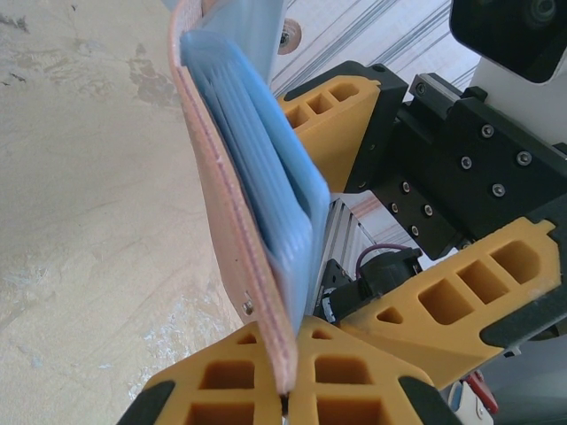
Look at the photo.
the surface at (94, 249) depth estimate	28.9 cm
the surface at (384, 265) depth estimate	43.2 cm
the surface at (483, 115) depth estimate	12.7 cm
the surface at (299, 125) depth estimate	13.5 cm
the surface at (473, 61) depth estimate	57.4 cm
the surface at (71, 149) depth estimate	31.9 cm
